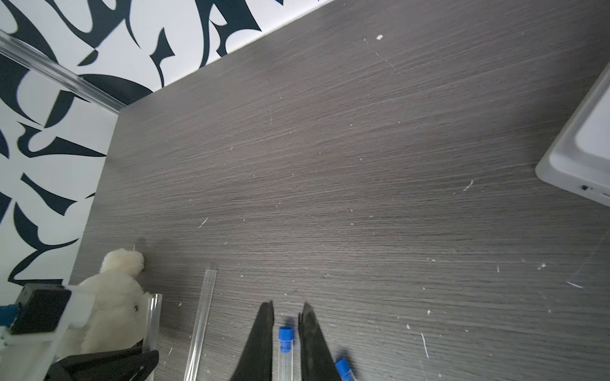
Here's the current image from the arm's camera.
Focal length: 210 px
[request] I'm trying to figure out how much farther back pixel [428, 176] is than pixel [484, 355]. Any idea?
(a) 12 cm
(b) 8 cm
(c) 5 cm
[reply] c
[request] Which is further into the scene, pixel [156, 68] or pixel [189, 181]?
(a) pixel [189, 181]
(b) pixel [156, 68]
[reply] b
[request] distance from camera to pixel [523, 140]?
(a) 53 cm
(b) 11 cm
(c) 31 cm
(d) 19 cm
[reply] d
